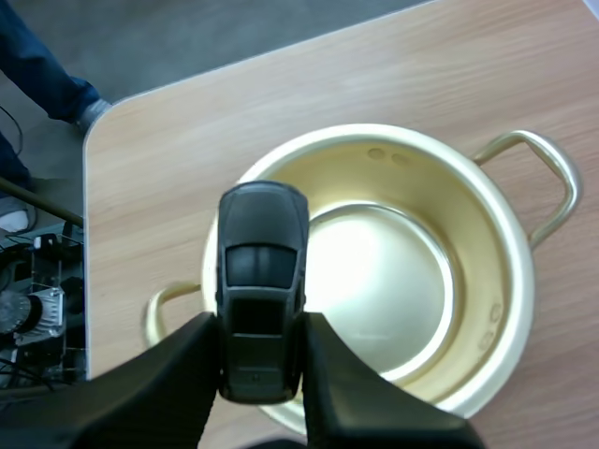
Find the car and give the pixel. (263,281)
Locate the desk and estimate the distance from the camera (cm). (420,76), 29.3 cm
